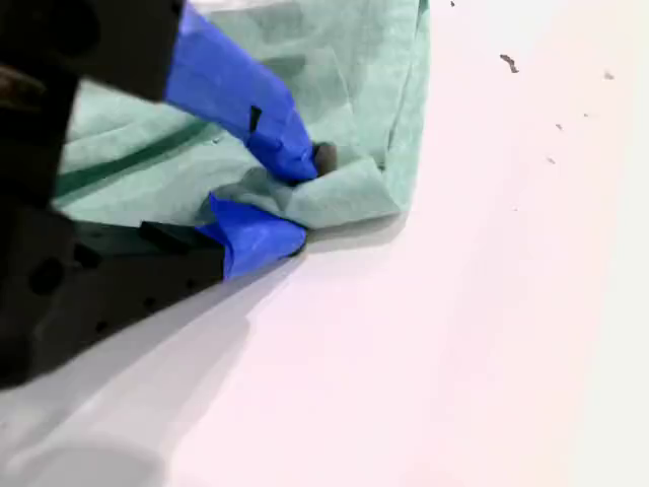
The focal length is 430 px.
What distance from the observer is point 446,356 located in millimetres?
130

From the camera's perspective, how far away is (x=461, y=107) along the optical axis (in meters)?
0.20

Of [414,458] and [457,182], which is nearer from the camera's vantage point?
[414,458]

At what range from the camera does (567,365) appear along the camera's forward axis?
0.12 metres

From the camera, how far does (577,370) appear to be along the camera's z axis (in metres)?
0.12

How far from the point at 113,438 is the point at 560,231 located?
157 mm

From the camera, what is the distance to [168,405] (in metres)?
0.13

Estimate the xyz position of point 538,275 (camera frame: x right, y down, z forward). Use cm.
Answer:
(6.2, 1.5, 14.3)

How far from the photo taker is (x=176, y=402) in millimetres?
133

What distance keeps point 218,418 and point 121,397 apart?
0.03m

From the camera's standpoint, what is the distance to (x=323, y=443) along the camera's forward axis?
0.396ft

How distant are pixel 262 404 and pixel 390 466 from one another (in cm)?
4.0

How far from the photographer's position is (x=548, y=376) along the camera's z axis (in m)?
0.12

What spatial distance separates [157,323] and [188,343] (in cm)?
1.5

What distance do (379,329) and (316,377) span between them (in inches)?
0.99

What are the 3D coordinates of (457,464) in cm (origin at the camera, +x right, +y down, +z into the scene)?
(2.8, 6.5, 11.4)

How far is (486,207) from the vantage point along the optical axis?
6.37 inches

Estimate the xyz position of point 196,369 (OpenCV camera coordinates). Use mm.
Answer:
(-47, 47, 138)
